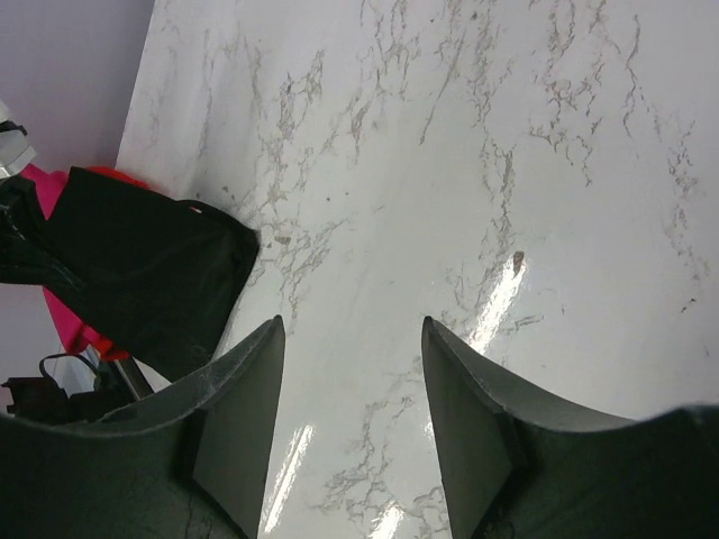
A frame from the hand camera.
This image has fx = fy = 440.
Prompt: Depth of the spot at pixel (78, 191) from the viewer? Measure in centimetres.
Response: approx. 44.4 cm

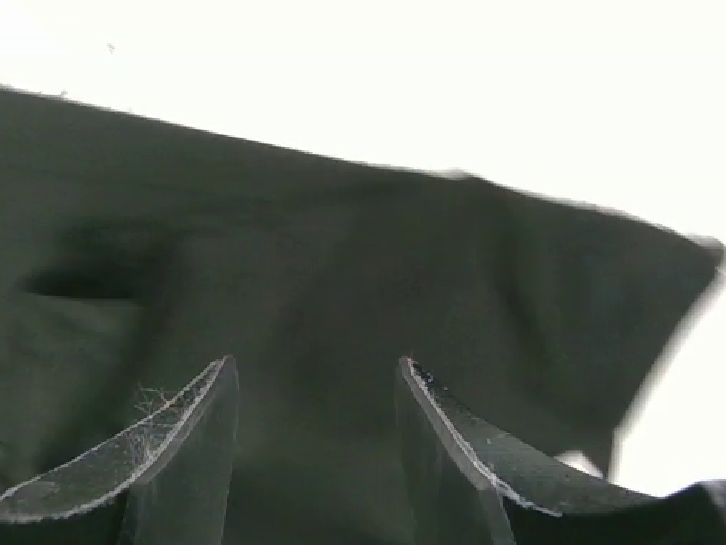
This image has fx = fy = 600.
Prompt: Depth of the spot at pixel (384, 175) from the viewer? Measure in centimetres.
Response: approx. 19.2 cm

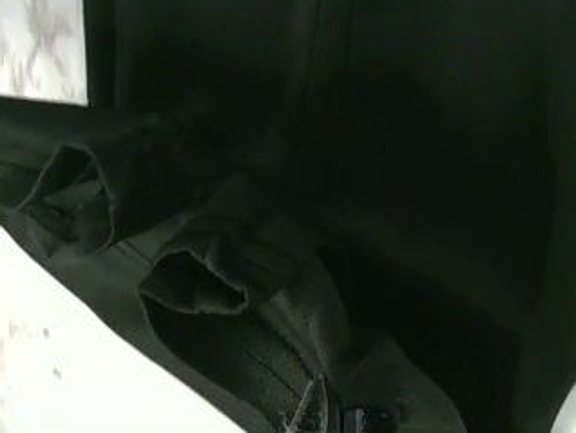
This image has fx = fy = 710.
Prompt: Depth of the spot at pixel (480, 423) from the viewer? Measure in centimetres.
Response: approx. 20.5 cm

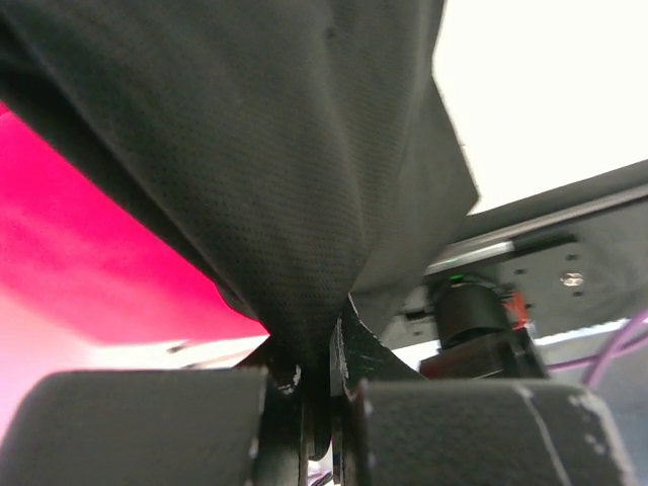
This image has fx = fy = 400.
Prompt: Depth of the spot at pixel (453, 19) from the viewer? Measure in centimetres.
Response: approx. 24.5 cm

